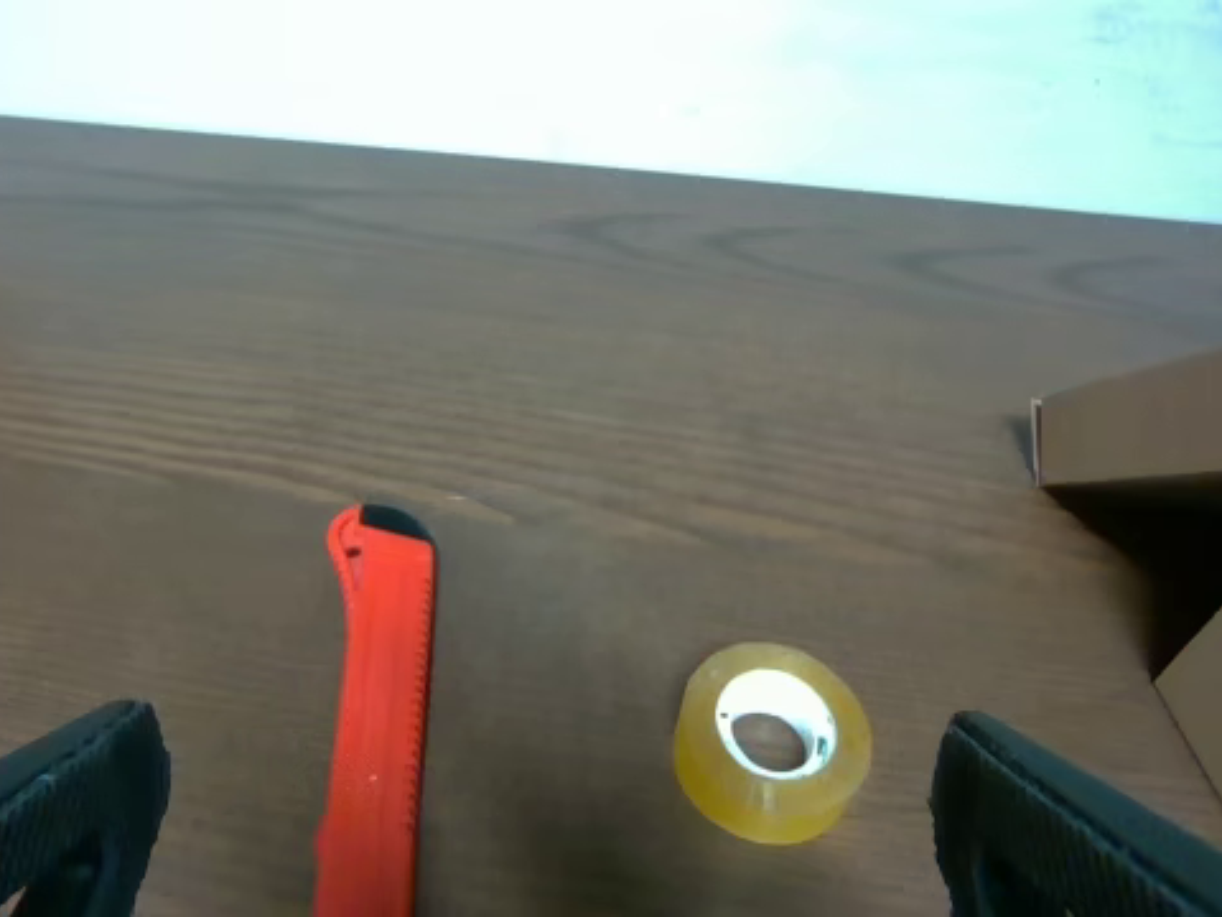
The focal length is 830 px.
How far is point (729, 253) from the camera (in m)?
0.485
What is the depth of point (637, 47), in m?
0.510
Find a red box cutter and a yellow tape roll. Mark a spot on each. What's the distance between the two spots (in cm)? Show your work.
Red box cutter: pixel (380, 546), depth ≈ 28.2 cm
Yellow tape roll: pixel (772, 806), depth ≈ 22.2 cm
Gap in the image plane ≈ 13.4 cm
Depth gap = 28.2 − 22.2 = 6.0 cm
Distance = √(gap in the image plane² + depth gap²) = √(13.4² + 6.0²) = 14.7 cm
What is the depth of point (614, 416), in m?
0.368
